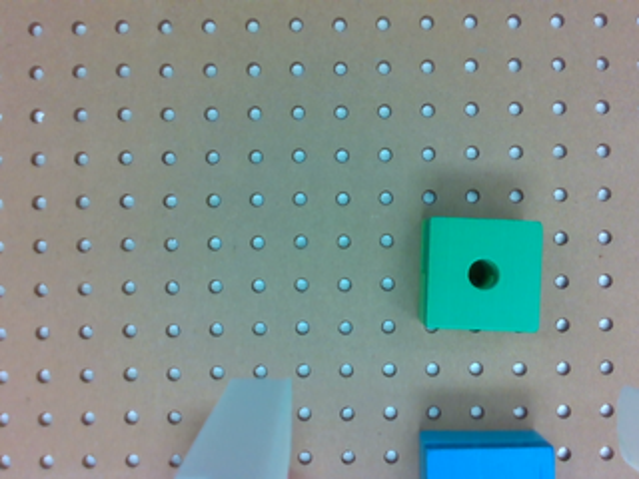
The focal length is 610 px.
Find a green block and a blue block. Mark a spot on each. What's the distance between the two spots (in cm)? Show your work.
Green block: pixel (482, 274), depth ≈ 35.2 cm
Blue block: pixel (486, 456), depth ≈ 33.0 cm
Difference in the image plane ≈ 9.6 cm
Depth difference = 35.2 − 33.0 = 2.2 cm
Distance = √(difference in the image plane² + depth difference²) = √(9.6² + 2.2²) = 9.8 cm
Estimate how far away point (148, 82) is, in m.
0.360
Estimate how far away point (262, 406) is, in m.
0.133
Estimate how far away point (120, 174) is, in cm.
36.0
